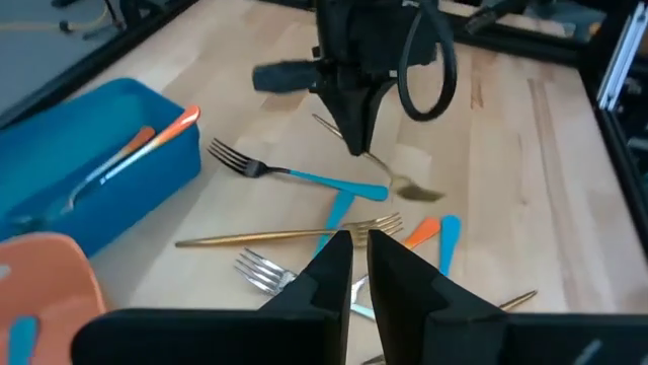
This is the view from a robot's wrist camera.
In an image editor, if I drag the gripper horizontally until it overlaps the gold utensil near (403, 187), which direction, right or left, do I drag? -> right
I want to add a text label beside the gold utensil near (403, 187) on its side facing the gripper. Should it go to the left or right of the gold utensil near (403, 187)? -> left
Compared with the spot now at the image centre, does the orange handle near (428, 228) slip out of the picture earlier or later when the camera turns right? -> later
